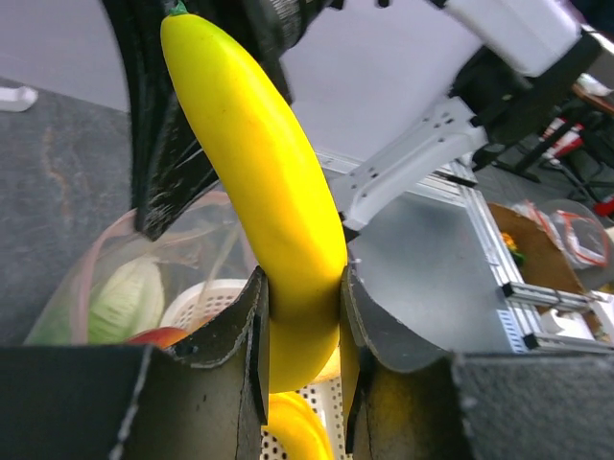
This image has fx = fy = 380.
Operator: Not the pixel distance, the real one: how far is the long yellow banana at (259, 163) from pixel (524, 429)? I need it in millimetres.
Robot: 102 mm
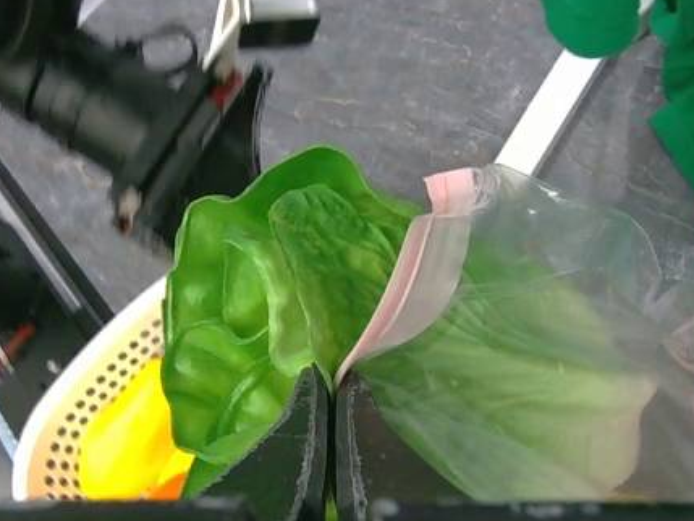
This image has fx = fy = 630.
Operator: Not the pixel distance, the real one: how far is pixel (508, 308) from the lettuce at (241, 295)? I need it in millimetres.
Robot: 85 mm
